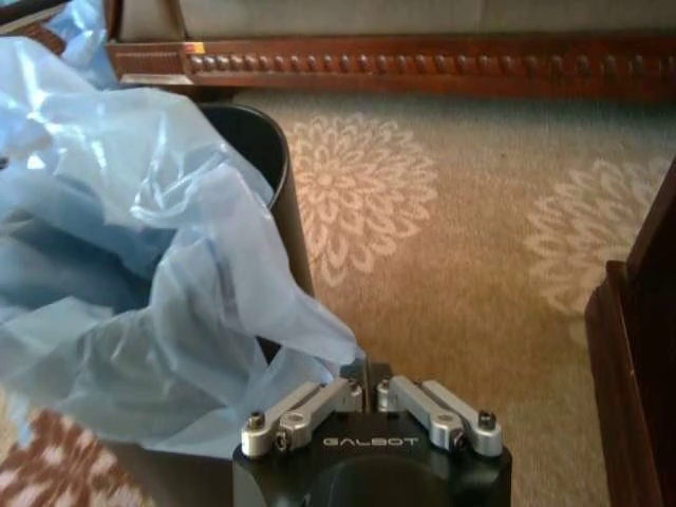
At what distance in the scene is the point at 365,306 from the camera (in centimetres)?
51.1

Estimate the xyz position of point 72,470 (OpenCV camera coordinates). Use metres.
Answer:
(-0.320, 0.188, 0.406)

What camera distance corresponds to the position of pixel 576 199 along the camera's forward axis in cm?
58.4

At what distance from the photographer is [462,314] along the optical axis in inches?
18.87

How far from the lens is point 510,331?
17.89 inches

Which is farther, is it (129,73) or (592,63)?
(129,73)

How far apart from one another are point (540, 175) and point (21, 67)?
709 millimetres

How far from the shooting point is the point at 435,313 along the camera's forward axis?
19.18 inches

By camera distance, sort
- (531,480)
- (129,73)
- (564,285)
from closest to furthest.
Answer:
(531,480) → (564,285) → (129,73)

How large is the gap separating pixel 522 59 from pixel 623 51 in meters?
0.153

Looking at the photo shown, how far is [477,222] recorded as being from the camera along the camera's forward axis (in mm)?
582

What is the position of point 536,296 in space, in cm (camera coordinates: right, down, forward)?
(27.2, 3.8, 48.0)

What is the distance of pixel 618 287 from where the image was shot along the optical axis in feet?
1.257

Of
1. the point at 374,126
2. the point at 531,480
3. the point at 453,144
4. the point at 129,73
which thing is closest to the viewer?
the point at 531,480

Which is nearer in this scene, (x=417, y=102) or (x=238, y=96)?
(x=417, y=102)

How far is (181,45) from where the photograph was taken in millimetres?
838

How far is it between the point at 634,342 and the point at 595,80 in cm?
42.3

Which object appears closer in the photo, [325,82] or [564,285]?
[564,285]

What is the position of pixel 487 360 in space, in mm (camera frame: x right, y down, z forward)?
(185, 96, 435)

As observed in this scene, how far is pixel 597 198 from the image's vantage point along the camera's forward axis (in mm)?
579

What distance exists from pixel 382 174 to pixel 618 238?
39.6 cm

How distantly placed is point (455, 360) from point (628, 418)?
17.2 centimetres

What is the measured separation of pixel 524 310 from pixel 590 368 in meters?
0.090
